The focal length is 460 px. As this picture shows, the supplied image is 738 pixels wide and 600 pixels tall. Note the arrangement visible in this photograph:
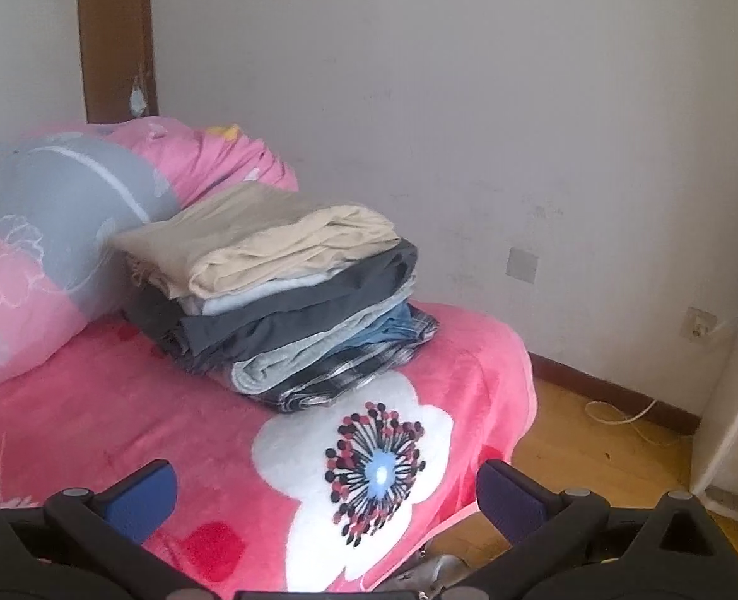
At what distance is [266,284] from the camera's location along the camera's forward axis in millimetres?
407

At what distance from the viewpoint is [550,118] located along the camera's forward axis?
1180mm

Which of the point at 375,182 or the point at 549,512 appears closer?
the point at 549,512

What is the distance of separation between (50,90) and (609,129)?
3.16 meters

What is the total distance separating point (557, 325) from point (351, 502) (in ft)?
3.73

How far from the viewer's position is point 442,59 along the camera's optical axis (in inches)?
50.93

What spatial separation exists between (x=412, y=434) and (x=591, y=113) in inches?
41.84

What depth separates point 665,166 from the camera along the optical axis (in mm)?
1033

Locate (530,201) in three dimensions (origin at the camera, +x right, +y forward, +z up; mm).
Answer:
(465, 1294, 290)

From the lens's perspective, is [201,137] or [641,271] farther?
[641,271]

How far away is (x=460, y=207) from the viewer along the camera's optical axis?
142.5 centimetres

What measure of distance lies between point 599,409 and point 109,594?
56.30 inches

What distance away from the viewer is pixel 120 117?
2441 millimetres

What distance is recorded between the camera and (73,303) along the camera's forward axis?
0.54 meters

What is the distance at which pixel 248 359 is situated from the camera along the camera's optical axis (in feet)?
1.32

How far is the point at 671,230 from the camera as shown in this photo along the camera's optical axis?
3.531 ft

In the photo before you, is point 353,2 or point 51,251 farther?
point 353,2

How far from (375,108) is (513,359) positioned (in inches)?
44.33

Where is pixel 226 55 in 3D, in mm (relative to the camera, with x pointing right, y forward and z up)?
(-582, 1777, 1070)

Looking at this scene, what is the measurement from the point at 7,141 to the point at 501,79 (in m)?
1.21

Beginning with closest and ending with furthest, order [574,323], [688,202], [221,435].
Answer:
[221,435] < [688,202] < [574,323]

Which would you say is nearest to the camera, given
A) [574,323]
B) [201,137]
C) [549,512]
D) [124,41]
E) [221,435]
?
[549,512]

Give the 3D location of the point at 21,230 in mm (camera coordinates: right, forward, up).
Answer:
(-428, 471, 100)
